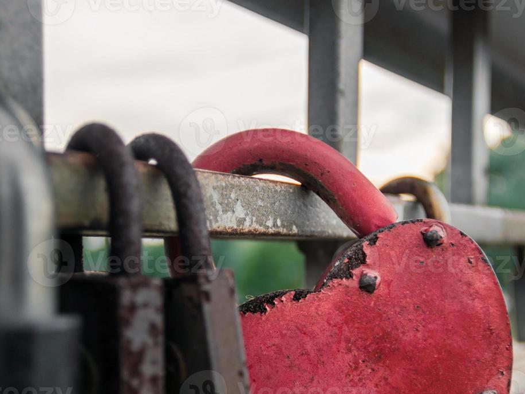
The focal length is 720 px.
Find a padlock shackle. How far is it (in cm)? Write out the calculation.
Location: (304, 170)
Edges: (221, 139), (395, 213)
Apparent size = √((395 - 221)² + (213 - 139)²) = 189 px
Actual size ≈ 6.0 cm
Depth = focal length · actual size / apparent size = 720 · 6.0 / 189 = 22.9 cm
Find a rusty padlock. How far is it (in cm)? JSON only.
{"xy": [372, 348], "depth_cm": 21.2}
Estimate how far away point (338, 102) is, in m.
0.32
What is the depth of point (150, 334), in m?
0.14
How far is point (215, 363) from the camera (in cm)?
15.1
